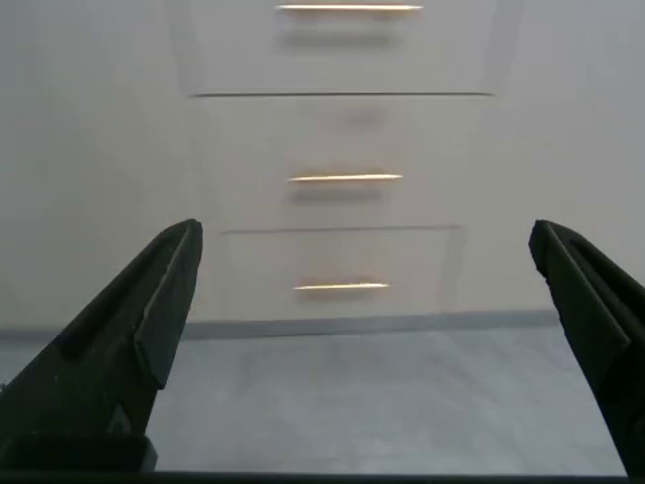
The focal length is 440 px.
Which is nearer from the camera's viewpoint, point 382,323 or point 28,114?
point 28,114

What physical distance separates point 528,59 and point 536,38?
0.03m

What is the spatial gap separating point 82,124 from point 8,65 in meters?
0.10

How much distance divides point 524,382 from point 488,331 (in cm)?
13.3

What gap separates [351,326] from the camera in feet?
3.11

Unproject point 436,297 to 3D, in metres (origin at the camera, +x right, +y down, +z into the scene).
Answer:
(0.239, 0.117, 0.916)

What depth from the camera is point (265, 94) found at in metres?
0.62

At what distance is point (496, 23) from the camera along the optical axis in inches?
22.72

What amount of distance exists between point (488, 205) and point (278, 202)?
370 mm

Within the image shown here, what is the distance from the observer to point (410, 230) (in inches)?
31.24

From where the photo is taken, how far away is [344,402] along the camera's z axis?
31.42 inches

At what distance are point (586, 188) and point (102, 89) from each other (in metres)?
0.79

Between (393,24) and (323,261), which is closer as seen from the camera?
(393,24)

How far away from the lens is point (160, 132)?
2.080 feet

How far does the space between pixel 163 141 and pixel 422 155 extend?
0.40 meters

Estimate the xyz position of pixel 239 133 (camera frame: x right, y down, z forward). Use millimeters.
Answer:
(-121, -160, 652)

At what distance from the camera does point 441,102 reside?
643 millimetres

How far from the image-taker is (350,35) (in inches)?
22.71

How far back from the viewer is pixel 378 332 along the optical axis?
0.94m

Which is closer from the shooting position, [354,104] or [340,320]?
[354,104]

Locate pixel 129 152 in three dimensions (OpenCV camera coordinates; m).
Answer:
(-0.283, -0.132, 0.653)
